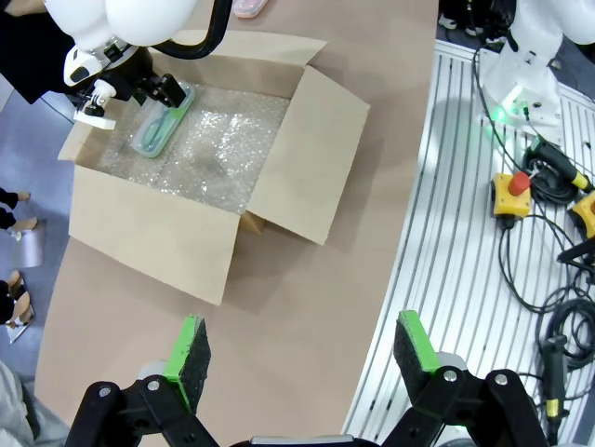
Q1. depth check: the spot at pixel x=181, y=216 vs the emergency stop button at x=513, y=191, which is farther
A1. the emergency stop button at x=513, y=191

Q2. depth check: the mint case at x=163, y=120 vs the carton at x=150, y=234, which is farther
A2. the mint case

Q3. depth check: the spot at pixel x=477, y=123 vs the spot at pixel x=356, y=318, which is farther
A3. the spot at pixel x=477, y=123

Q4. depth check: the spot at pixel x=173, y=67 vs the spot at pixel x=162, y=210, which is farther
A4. the spot at pixel x=173, y=67

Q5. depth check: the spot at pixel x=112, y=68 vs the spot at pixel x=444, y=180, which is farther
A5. the spot at pixel x=444, y=180

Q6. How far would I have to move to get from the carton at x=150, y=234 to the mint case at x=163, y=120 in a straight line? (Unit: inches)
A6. 9.2 in

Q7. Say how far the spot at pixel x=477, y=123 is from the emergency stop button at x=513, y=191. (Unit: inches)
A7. 8.6 in

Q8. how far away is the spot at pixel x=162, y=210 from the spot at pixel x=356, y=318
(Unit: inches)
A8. 12.5 in

